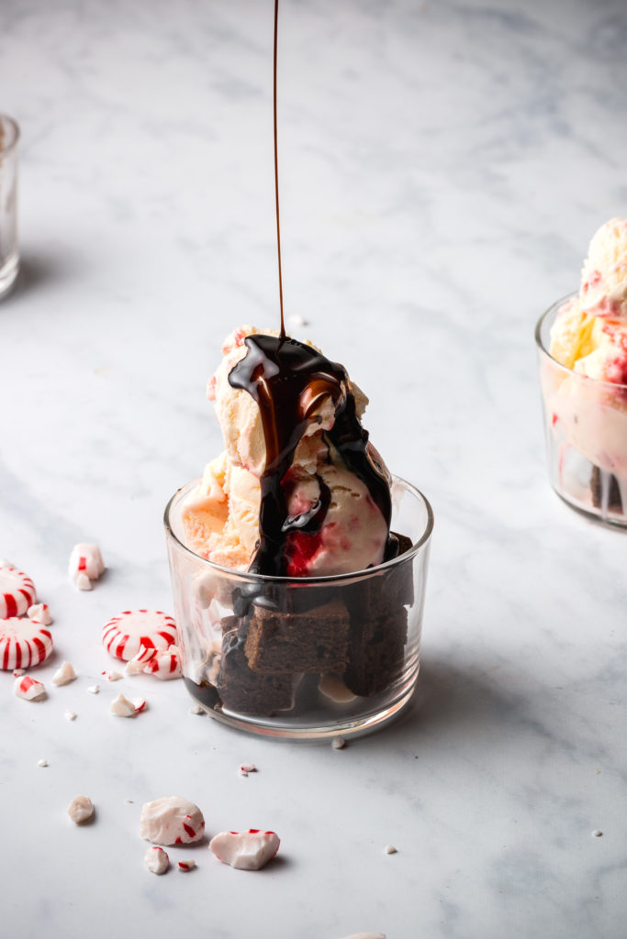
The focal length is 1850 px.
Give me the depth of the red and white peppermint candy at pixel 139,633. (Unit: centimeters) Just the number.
62.6
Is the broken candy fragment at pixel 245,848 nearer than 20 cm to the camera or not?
No
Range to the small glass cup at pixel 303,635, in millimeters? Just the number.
556
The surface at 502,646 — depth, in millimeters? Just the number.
640
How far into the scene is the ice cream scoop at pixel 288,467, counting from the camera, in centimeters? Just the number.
56.0
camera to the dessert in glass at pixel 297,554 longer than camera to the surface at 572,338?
No
